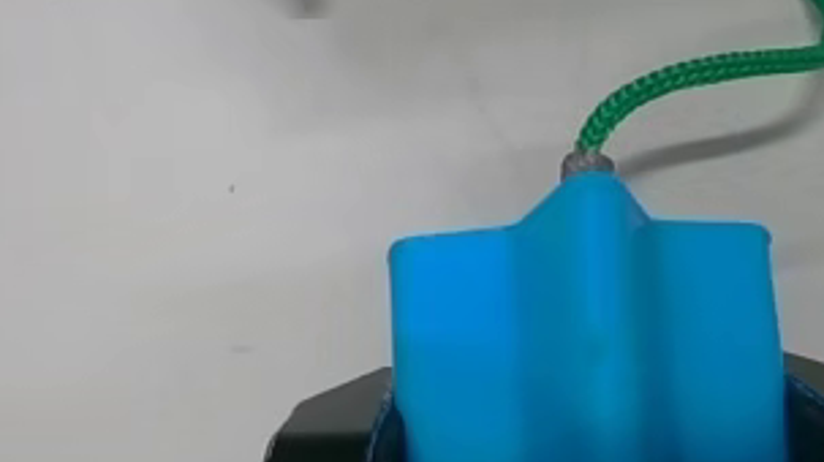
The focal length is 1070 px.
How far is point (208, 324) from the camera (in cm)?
10.7
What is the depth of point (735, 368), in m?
0.083
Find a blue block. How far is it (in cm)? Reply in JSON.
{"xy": [591, 398], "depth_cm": 7.7}
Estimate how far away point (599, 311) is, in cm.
7.8
